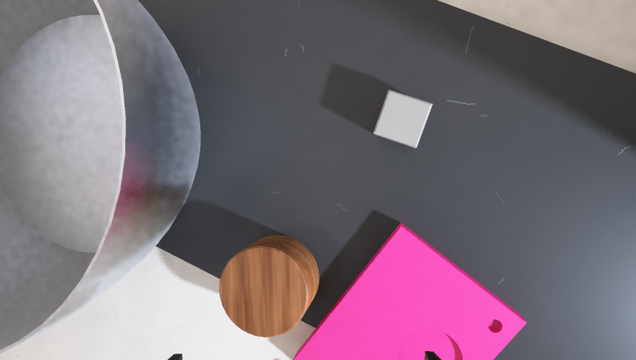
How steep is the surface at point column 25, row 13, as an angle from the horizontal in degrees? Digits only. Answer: 66
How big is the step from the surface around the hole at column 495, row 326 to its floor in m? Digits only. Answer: 0.004
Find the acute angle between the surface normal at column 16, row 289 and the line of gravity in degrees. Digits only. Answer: 75
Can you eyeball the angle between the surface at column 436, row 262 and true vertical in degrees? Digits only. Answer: 90
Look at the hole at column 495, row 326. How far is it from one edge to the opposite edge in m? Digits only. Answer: 0.008
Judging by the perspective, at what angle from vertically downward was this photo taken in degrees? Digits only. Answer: 11
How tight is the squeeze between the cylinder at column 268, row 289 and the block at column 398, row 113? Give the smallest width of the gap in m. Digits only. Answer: 0.088
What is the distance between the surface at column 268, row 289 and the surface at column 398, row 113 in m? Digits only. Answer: 0.131
